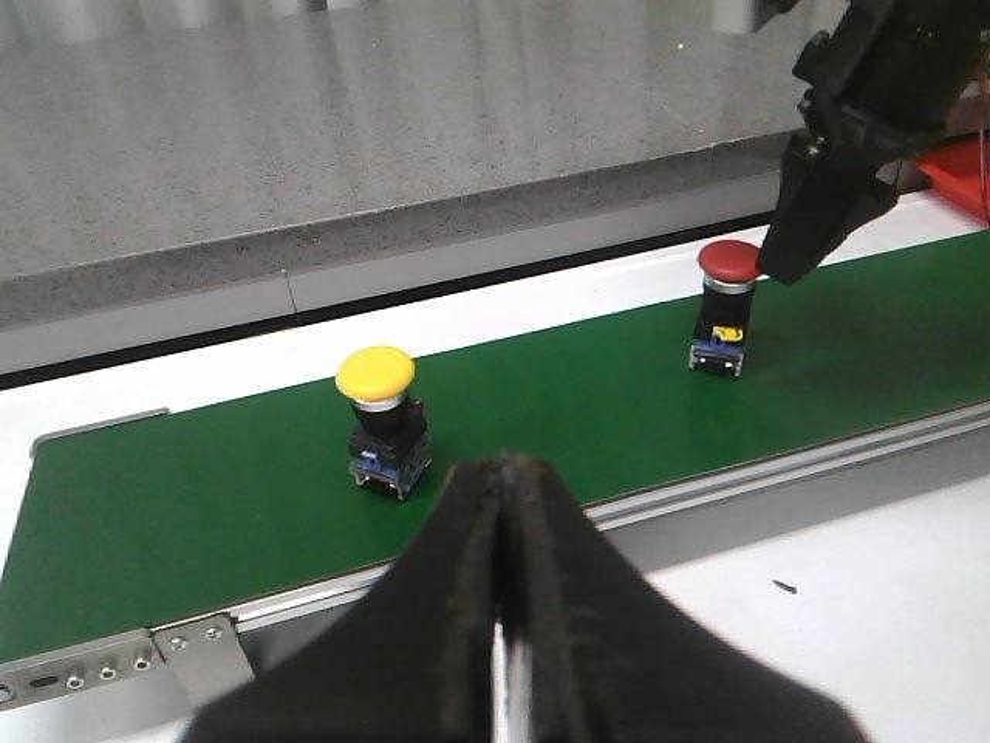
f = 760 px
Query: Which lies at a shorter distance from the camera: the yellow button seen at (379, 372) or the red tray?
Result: yellow button
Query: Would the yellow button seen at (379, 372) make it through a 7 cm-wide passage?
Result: Yes
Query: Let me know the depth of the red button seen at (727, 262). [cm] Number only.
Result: 42.2
